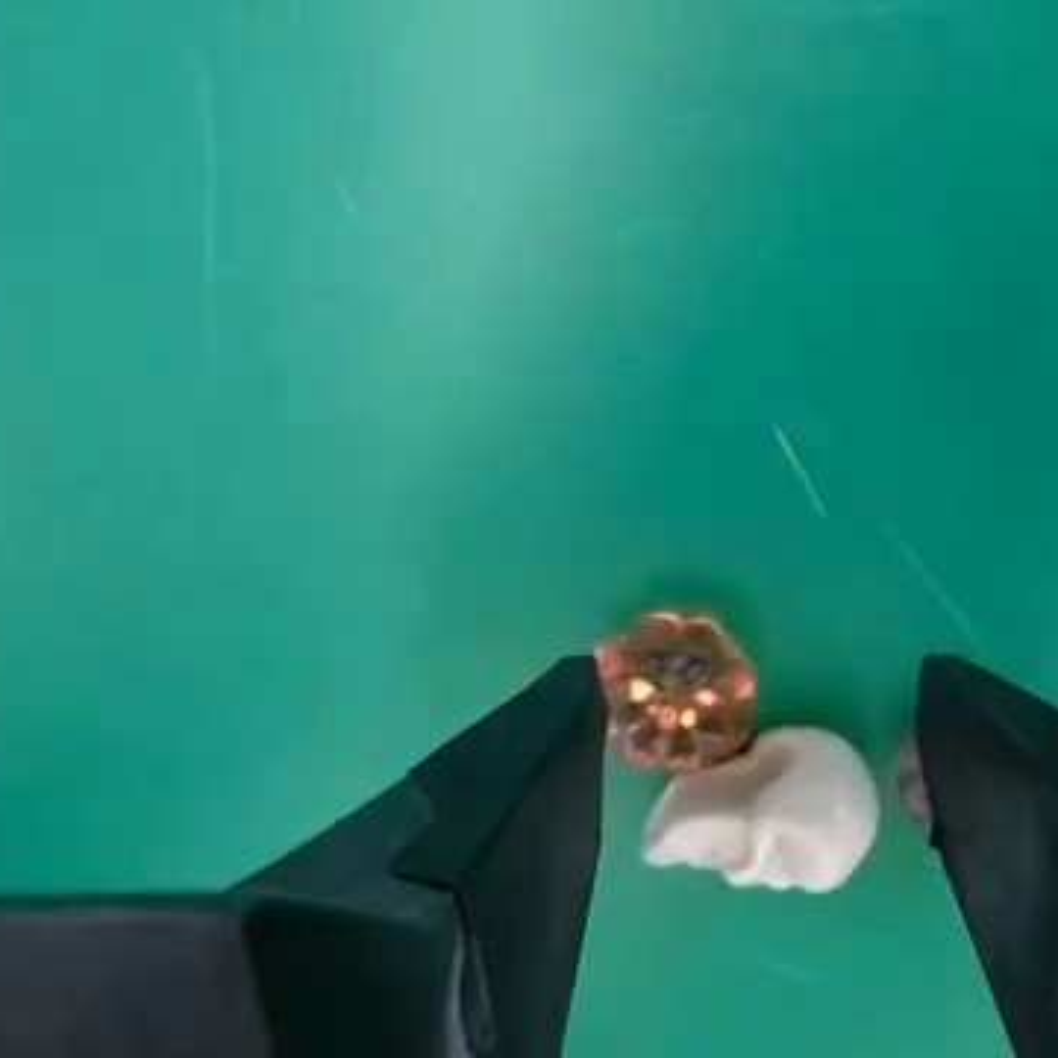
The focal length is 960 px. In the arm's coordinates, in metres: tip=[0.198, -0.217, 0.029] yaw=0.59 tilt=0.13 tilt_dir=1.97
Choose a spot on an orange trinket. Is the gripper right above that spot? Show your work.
Orange trinket: pixel (671, 683)
Where the gripper would land: (741, 633)
Offset right in the picture ≈ -0.010 m
Offset up in the picture ≈ -0.006 m
Picture right, in the arm's axes = (cos(yaw), sin(yaw)) = (cos(0.59), sin(0.59)) = (0.831, 0.556)
Picture up, in the arm's axes = (-sin(yaw), cos(yaw)) = (-0.556, 0.831)
Move = offset right × picture right + offset up × picture up = -0.010 × (0.831, 0.556) + (-0.006) × (-0.556, 0.831) = (-0.005, -0.011) m
New position = tip + move = (0.198, -0.217) + (-0.005, -0.011) = (0.193, -0.228) m
Length of the move = √((-0.005)² + (-0.011)²) = 0.012 m
Lined up (within 0.02 m)? 0.012 < 0.02, so yes
